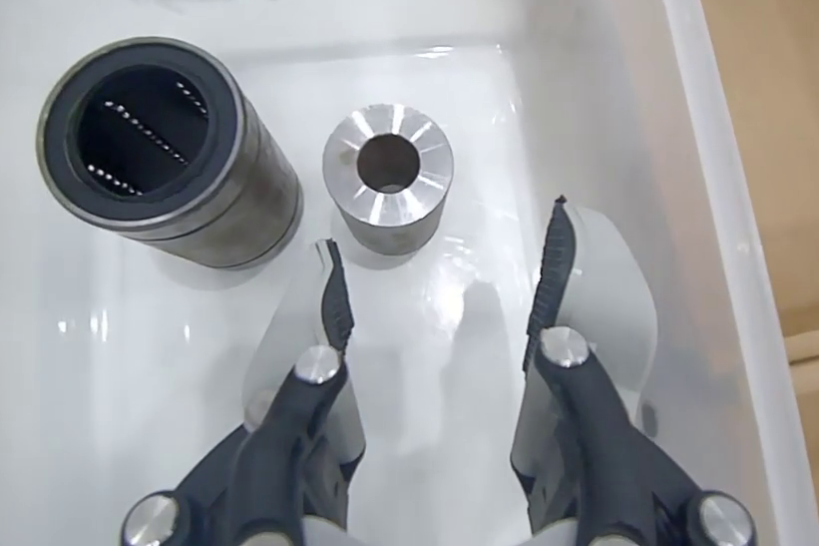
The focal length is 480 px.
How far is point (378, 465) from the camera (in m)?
0.172
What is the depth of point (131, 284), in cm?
17.6
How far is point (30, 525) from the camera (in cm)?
15.7
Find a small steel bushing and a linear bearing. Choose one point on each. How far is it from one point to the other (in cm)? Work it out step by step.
Small steel bushing: pixel (386, 174), depth ≈ 14.9 cm
Linear bearing: pixel (165, 148), depth ≈ 15.3 cm
Difference across the image ≈ 7.2 cm
Depth difference = 15.3 - 14.9 = 0.4 cm
Straight-line distance = √(difference across the image² + depth difference²) = √(7.2² + 0.4²) = 7.2 cm
